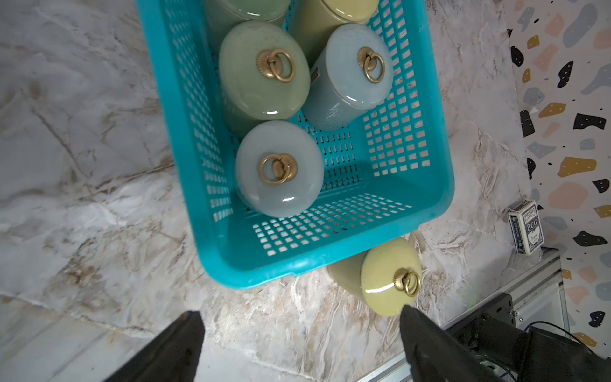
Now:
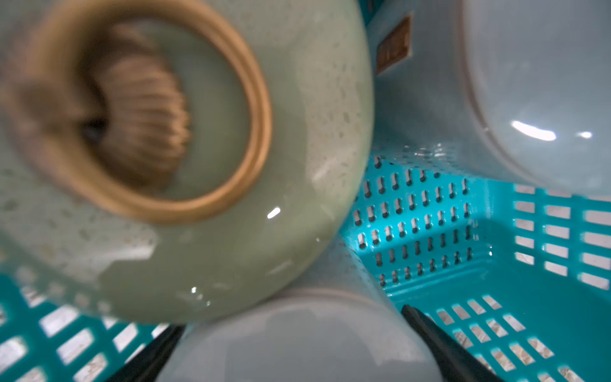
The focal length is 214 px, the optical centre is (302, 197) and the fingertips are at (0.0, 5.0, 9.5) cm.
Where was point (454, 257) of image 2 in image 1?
[351, 179]
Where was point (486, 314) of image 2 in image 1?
[371, 198]
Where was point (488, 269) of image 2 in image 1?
[366, 185]
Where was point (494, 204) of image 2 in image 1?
[363, 154]
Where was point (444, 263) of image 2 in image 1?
[347, 181]
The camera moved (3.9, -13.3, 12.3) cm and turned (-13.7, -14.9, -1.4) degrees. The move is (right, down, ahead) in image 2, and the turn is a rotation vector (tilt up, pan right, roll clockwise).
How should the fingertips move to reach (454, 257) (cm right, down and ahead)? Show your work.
Same point in image 1: (351, 179)
Lens distortion: small
With the camera's turn undone = (351, 179) rotated by (13.7, 14.9, 1.4) degrees = (421, 122)
Parallax in y = 122 - 257 = -135 px
Pixels from centre = 122 - 197 = -75 px
Depth = (focal length · move down - pixels from centre · move ahead) / parallax = (214 · (-13.3) - (-75) · 12.3) / (-135) = (-2846.2 - (-922.5)) / (-135) = -1923.7 / (-135) = 14.2 cm
Right of the camera ≈ 10.1 cm
Down from the camera ≈ 3.7 cm
Offset = (right, down, depth) - fingertips = (10.1, 3.7, 14.2) - (0.0, 5.0, 9.5) = (10.1, -1.3, 4.7) cm
If I closed now, would that point be between the fingertips? no
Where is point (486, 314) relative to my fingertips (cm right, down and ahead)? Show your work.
Same point in image 1: (371, 198)
Lens distortion: small
With the camera's turn undone = (371, 198) rotated by (13.7, 14.9, 1.4) degrees = (444, 145)
Parallax in y = 145 - 314 = -169 px
Pixels from centre = 145 - 197 = -52 px
Depth = (focal length · move down - pixels from centre · move ahead) / parallax = (214 · (-13.3) - (-52) · 12.3) / (-169) = (-2846.2 - (-639.6)) / (-169) = -2206.6 / (-169) = 13.1 cm
Right of the camera ≈ 11.3 cm
Down from the camera ≈ 6.7 cm
Offset = (right, down, depth) - fingertips = (11.3, 6.7, 13.1) - (0.0, 5.0, 9.5) = (11.3, 1.7, 3.6) cm
If I closed now, would that point be between the fingertips? no
